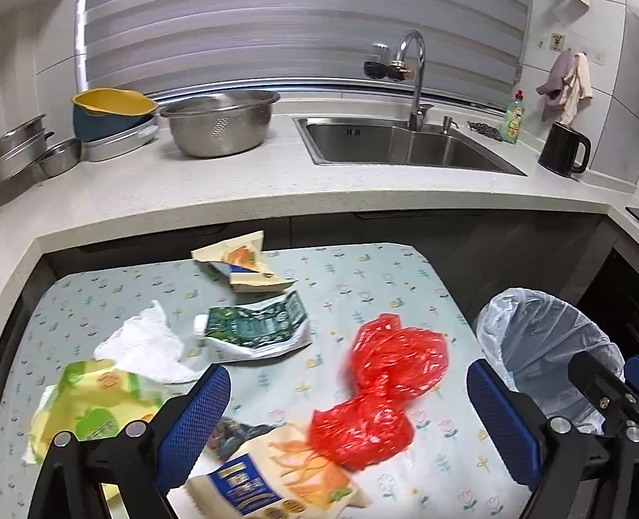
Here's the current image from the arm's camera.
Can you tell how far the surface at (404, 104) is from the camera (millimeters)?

942

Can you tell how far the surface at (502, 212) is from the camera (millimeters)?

586

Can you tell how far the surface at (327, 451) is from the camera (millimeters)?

201

